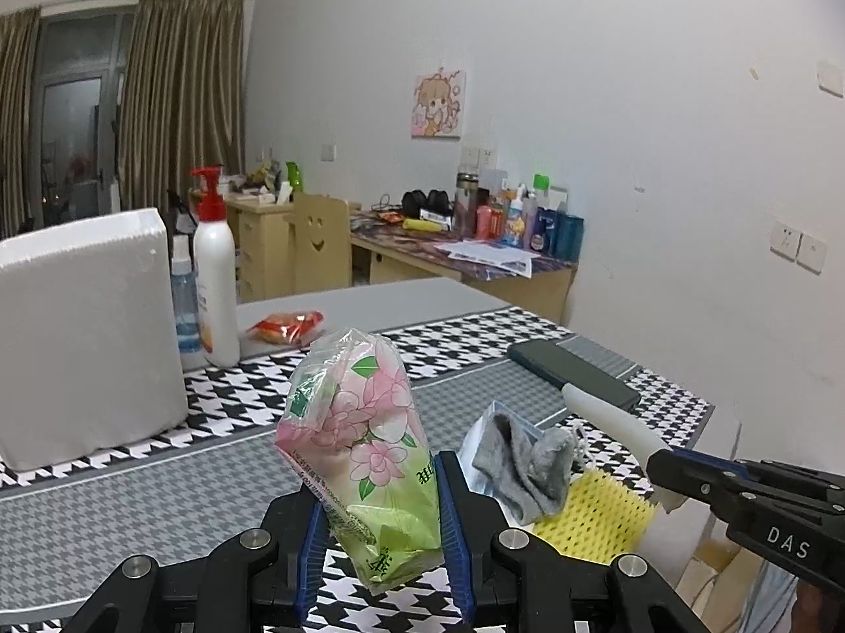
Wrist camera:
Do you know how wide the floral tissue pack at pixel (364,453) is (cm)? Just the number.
3.4
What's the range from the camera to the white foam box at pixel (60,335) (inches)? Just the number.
8.1
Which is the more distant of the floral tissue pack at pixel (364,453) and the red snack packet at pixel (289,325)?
red snack packet
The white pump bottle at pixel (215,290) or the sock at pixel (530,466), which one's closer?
sock
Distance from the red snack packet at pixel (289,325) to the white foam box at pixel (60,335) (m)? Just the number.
0.268
